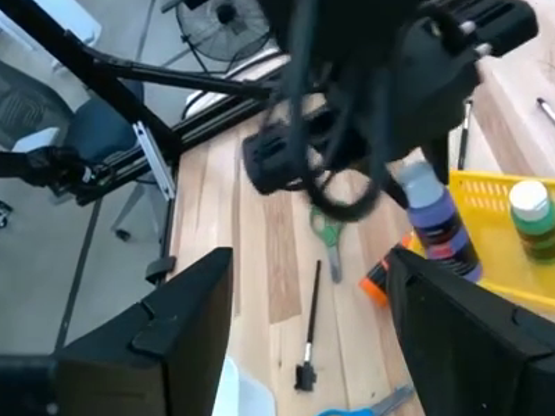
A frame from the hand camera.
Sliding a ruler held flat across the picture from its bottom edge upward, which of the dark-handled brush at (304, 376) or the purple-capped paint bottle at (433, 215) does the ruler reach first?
The dark-handled brush.
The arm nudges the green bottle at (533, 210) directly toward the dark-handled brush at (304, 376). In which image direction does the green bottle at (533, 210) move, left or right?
Left.
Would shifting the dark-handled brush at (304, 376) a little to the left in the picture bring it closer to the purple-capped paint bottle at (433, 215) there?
No.
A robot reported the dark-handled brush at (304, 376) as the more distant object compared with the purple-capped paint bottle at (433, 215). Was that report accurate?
Yes.
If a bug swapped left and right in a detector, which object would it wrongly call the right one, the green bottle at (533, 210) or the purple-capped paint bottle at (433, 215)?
The purple-capped paint bottle.
